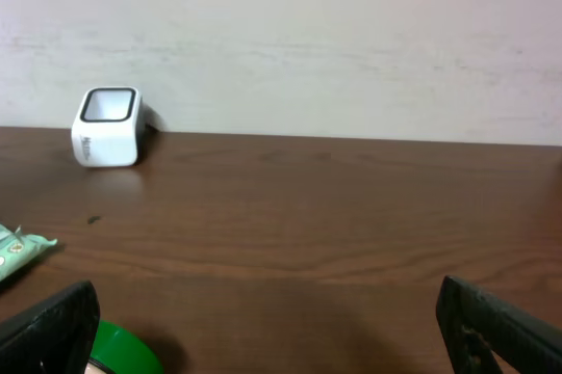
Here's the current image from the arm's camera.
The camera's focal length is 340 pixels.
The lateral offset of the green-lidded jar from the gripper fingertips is 7.9 cm left.
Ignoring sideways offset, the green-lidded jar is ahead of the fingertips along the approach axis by 6.0 cm.
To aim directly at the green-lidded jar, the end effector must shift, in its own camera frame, down.
